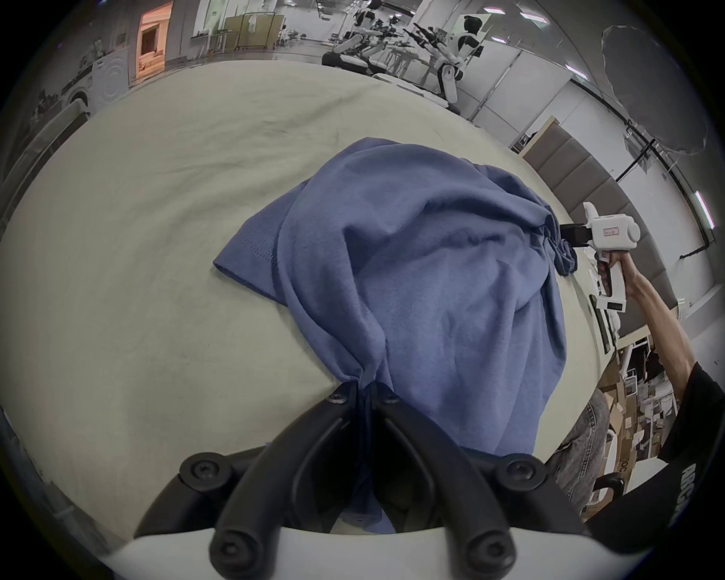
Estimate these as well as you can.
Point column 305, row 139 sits 178 mm from the camera.
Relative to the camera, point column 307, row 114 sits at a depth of 212 mm.
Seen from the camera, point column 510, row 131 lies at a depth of 1735 mm.
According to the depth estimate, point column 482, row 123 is 2129 mm from the camera.
